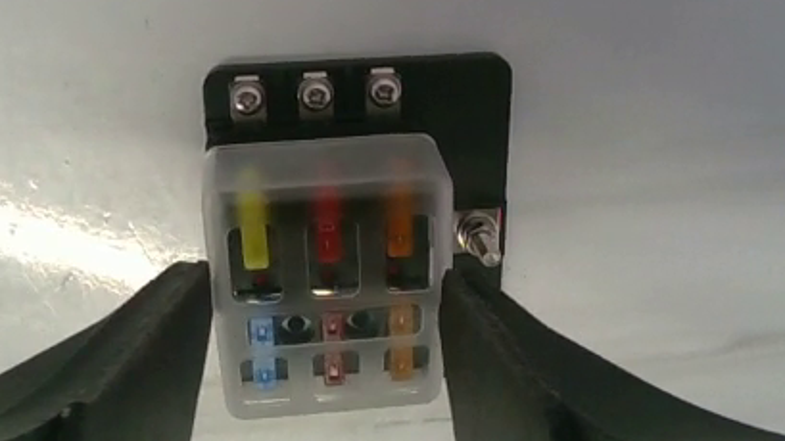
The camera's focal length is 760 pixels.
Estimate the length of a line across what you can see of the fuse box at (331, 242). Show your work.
Actual span ≈ 6.0 cm
Edge pixels: (323, 139), (345, 408)
Apparent span = √((345 − 323)² + (408 − 139)²) = 270 px
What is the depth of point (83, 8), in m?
0.16
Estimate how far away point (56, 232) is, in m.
0.18
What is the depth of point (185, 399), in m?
0.12
